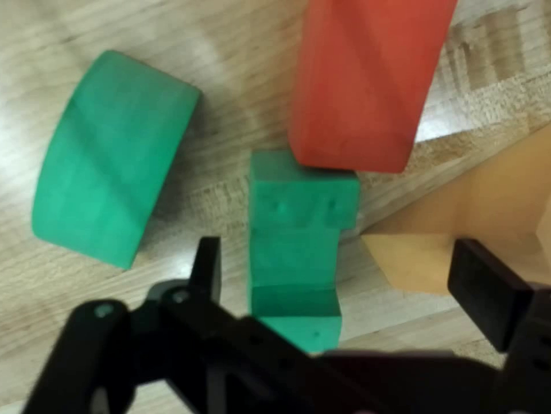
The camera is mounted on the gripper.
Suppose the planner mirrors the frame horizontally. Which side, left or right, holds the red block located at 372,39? left
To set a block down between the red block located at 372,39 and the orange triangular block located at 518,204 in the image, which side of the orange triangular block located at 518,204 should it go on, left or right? left
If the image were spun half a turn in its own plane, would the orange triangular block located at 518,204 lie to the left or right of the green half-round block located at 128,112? left
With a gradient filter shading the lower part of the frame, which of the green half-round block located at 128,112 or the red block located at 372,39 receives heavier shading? the green half-round block
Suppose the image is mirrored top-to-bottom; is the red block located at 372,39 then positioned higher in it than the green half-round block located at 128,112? no
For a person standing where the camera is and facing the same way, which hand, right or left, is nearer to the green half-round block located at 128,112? left
